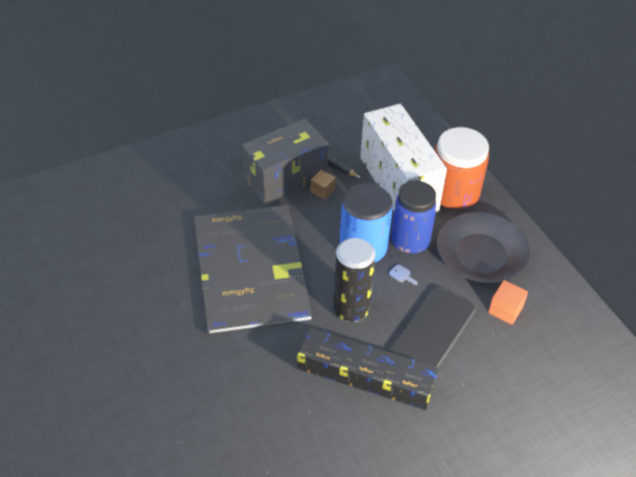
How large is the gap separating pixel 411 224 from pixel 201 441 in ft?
1.44

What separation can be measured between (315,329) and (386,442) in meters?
0.18

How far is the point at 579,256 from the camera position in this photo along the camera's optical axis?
7.286 feet

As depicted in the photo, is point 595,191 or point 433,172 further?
point 595,191

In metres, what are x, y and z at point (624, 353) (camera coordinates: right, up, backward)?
(0.438, -0.164, -1.248)

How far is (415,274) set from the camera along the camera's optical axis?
4.374ft

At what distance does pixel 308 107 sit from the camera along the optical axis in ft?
5.18

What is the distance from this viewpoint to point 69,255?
1.34 meters

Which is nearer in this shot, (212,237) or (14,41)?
(212,237)

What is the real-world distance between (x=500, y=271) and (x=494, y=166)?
1.15m

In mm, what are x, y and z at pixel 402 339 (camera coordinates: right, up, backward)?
(121, -144, -1246)

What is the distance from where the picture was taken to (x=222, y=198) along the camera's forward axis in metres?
1.43

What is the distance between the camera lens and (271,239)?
1360mm

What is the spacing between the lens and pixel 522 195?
235.7 cm

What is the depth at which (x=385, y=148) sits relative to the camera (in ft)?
4.51

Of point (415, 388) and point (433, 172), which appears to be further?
point (433, 172)

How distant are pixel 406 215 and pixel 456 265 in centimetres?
11.6
